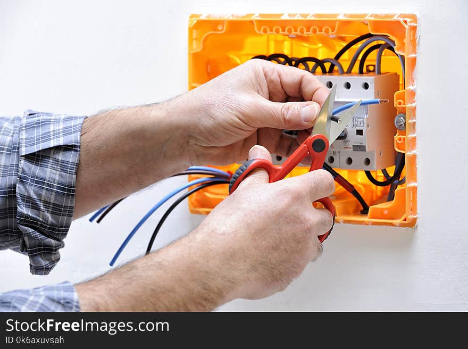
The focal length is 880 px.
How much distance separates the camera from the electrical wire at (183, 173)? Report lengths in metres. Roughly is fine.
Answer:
0.81 metres.
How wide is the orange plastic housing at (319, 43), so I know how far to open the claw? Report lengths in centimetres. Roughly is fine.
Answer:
25 centimetres.
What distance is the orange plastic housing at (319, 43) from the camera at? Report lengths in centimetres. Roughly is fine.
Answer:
79 centimetres.
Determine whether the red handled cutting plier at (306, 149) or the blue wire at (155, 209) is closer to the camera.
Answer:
The red handled cutting plier.
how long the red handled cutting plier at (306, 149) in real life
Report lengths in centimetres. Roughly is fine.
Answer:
12 centimetres.
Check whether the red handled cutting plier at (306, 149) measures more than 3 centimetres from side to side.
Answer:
Yes.
